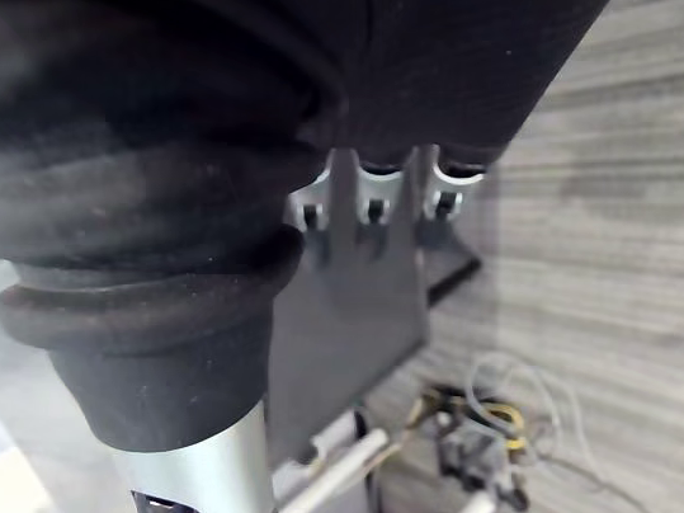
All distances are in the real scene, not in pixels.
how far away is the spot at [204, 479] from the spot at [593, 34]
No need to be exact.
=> 668 mm
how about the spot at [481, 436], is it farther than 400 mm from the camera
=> yes
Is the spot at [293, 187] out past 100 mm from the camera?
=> no
